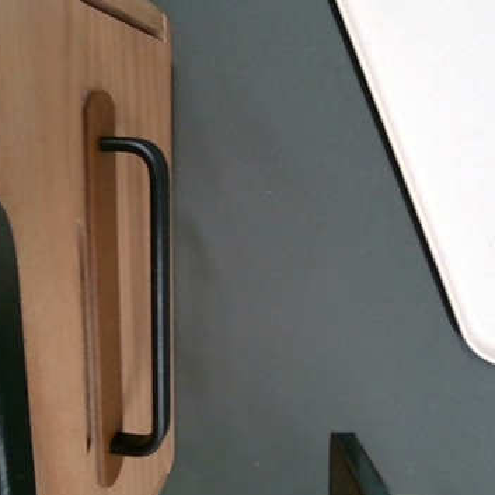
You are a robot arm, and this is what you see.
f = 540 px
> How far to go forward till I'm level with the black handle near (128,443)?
13 centimetres.
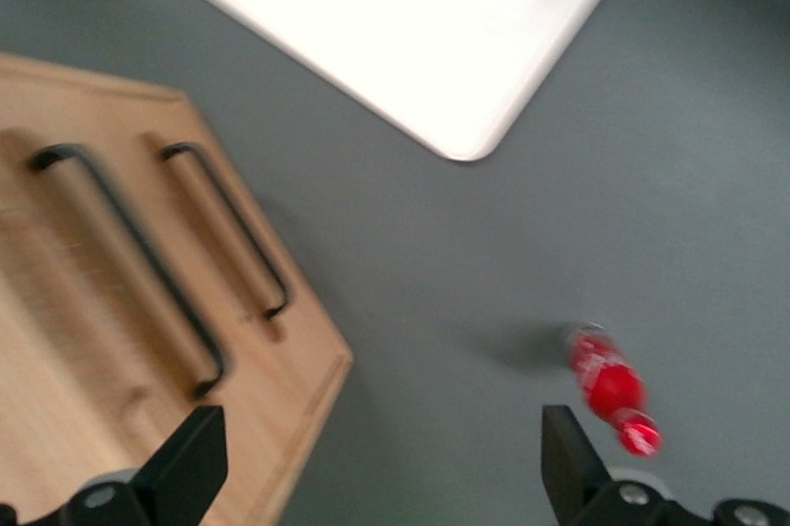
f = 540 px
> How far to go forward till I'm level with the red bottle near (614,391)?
30 centimetres.
